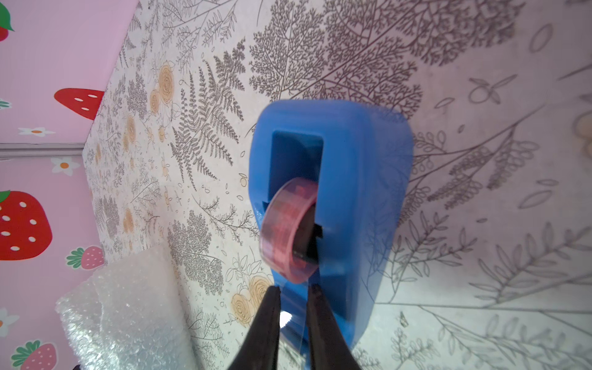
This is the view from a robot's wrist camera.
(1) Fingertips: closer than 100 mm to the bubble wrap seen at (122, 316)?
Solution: Nope
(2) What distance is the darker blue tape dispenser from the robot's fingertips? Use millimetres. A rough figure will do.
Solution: 68 mm
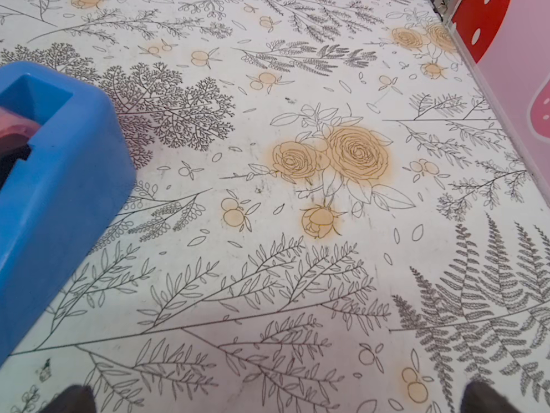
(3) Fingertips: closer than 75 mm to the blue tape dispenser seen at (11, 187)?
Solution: Nope
